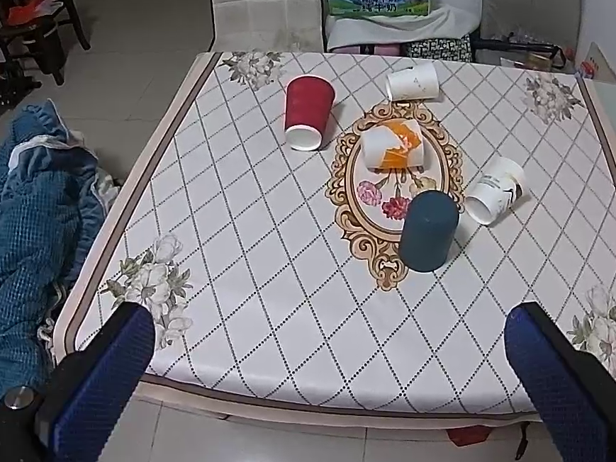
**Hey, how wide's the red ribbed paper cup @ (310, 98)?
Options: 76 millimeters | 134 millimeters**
76 millimeters

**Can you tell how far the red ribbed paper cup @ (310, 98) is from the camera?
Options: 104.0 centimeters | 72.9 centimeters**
72.9 centimeters

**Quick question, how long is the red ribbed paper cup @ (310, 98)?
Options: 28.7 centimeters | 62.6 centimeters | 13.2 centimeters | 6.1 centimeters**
13.2 centimeters

